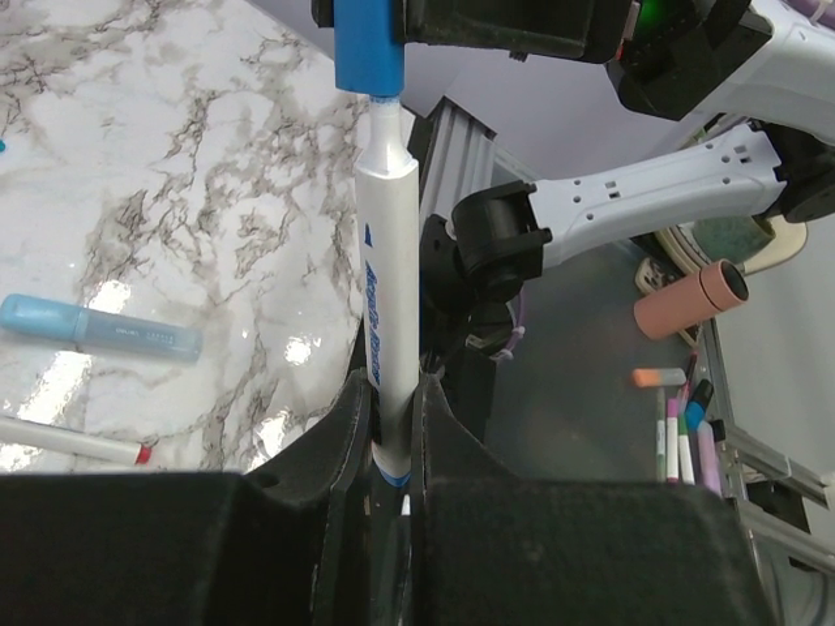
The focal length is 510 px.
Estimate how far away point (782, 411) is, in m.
2.144
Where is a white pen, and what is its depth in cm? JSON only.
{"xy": [388, 249], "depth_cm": 10.7}
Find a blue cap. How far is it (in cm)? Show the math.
Location: (363, 44)
Endpoints: (334, 50), (402, 50)
Apparent size = 402 − 334 = 68 px
Physical size ≈ 1.1 cm
Depth = focal length × physical size / apparent size = 510 × 1.1 / 68 = 8.2 cm
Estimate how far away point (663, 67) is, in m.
0.237
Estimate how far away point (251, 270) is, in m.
0.434
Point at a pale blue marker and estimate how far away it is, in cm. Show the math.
Location: (98, 330)
Endpoints: (95, 353), (104, 312)
Apparent size = √((104 − 95)² + (353 − 312)²) = 42 px
Physical size ≈ 2.9 cm
Depth = focal length × physical size / apparent size = 510 × 2.9 / 42 = 35.2 cm
